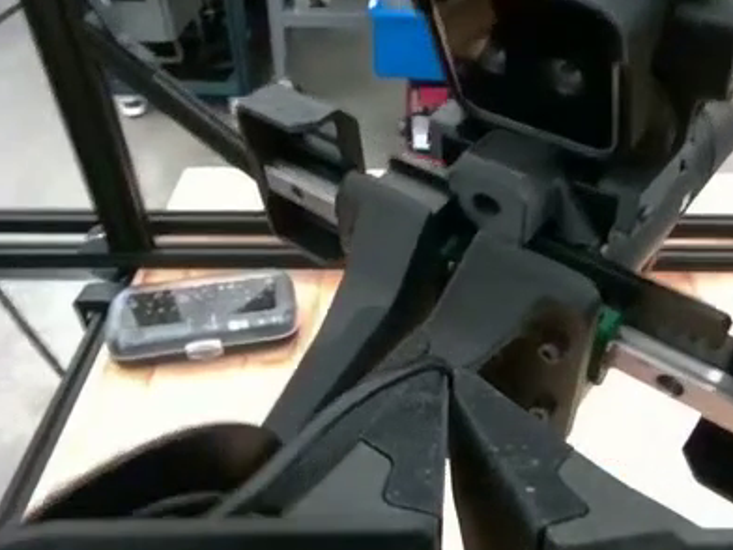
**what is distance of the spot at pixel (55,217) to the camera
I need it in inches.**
~25 inches

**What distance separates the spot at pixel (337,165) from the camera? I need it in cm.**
~19 centimeters

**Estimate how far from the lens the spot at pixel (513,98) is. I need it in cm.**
~14 centimeters

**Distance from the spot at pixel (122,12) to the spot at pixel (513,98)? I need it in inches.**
~100 inches

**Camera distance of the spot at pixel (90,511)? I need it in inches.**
~3 inches

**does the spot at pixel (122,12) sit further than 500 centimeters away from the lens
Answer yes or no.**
no

